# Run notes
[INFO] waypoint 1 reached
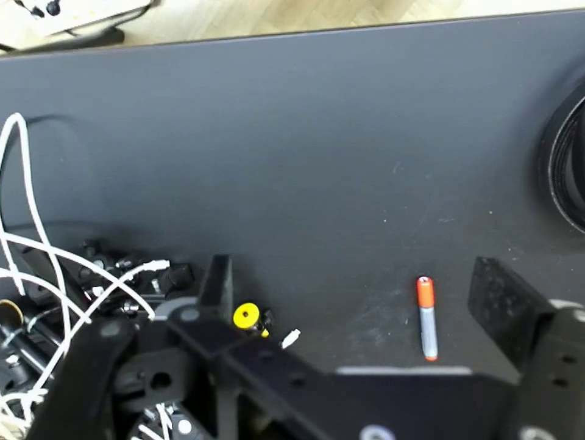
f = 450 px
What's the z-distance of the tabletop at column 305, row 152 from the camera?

50.1 centimeters

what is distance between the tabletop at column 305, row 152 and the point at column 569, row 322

40.1 centimeters

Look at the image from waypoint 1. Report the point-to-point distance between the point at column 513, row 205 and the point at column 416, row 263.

12.9 centimeters

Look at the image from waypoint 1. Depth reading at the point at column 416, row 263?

56.5 centimeters

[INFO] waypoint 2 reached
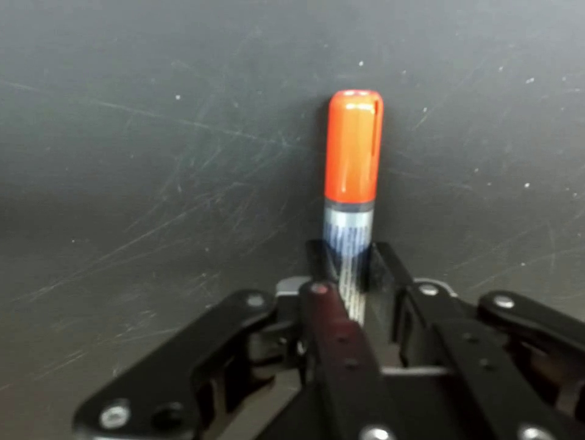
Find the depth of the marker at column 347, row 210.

16.1 centimeters

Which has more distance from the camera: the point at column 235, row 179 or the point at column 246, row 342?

The point at column 235, row 179

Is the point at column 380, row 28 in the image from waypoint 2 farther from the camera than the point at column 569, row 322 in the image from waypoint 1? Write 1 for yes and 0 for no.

1

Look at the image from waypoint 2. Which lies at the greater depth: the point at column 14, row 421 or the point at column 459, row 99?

The point at column 14, row 421

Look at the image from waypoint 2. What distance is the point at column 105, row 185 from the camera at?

16.8 centimeters

